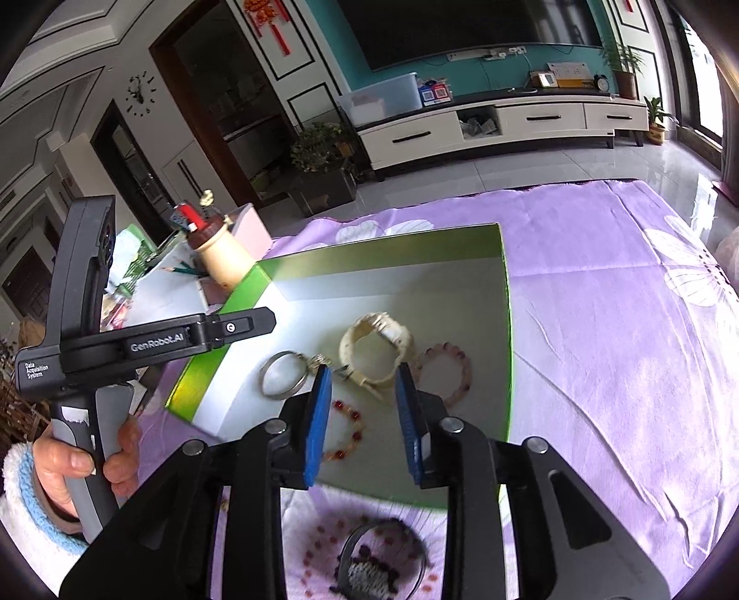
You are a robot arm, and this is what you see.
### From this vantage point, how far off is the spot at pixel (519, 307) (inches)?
9.1 in

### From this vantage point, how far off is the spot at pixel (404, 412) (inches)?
3.6 in

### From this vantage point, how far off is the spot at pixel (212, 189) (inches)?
91.5 in

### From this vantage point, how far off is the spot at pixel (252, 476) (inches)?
2.2 in

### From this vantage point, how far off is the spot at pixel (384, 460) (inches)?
7.2 in

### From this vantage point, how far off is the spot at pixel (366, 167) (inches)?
69.9 in

